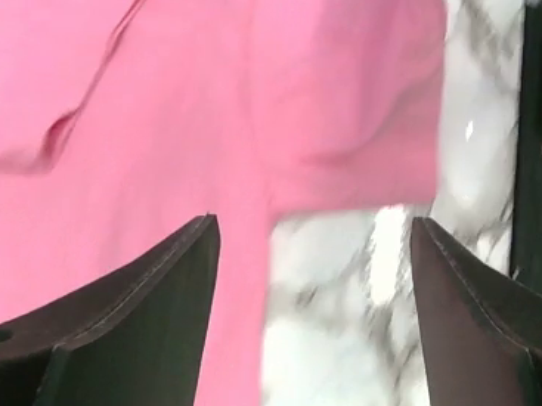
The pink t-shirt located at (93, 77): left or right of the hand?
Left.
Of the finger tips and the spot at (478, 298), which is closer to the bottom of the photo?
The spot at (478, 298).
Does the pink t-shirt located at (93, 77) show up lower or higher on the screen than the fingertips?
Higher.
